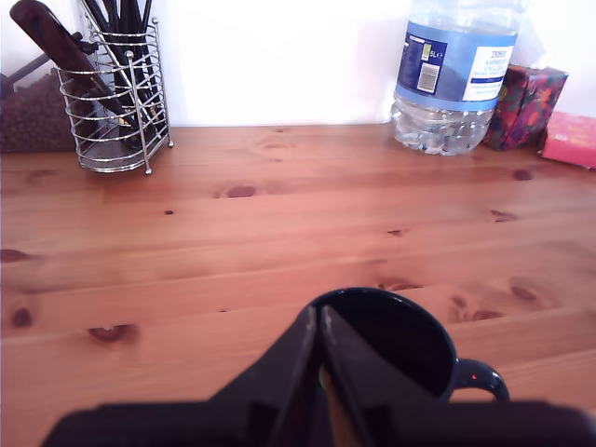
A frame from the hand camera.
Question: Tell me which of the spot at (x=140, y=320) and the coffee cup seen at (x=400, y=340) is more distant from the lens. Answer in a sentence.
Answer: Of the spot at (x=140, y=320) and the coffee cup seen at (x=400, y=340), the camera is farther from the spot at (x=140, y=320).

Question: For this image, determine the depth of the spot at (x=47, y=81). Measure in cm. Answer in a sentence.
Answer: As far as I can tell, the spot at (x=47, y=81) is 51.6 cm from the camera.

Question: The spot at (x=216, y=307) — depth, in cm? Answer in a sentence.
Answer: Relative to the camera, the spot at (x=216, y=307) sits at a depth of 35.5 cm.

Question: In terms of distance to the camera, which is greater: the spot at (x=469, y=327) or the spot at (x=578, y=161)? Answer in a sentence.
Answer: Given the spot at (x=469, y=327) and the spot at (x=578, y=161), the farther one from the lens is the spot at (x=578, y=161).

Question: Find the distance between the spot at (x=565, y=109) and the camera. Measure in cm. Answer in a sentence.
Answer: The camera's distance to the spot at (x=565, y=109) comes out to 80.0 cm.

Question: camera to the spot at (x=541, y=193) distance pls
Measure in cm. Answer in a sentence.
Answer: From the viewpoint of this photo, the spot at (x=541, y=193) is 57.6 cm away.

